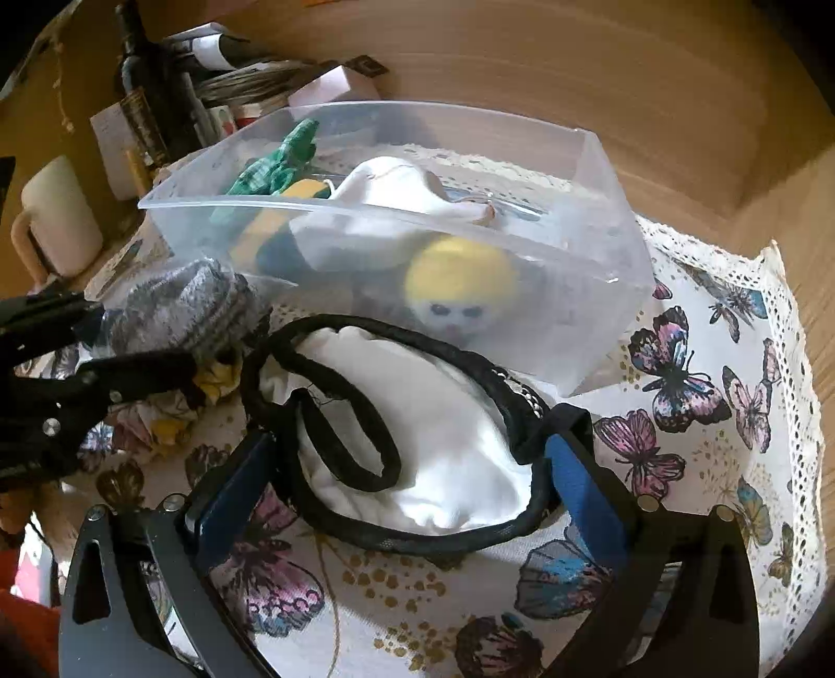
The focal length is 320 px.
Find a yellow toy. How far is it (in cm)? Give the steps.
Pixel: (460, 277)
Edges: (405, 275), (518, 296)
Apparent size = √((518 - 405)² + (296 - 275)²) = 115 px
Physical size ≈ 4.2 cm
Depth = focal length · physical size / apparent size = 320 · 4.2 / 115 = 11.7 cm
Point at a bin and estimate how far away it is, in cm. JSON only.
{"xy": [600, 292], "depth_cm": 8.7}
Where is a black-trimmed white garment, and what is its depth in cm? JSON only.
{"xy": [418, 470], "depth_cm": 10.6}
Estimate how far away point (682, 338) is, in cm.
14.3
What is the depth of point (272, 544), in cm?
9.8
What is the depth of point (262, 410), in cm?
11.2
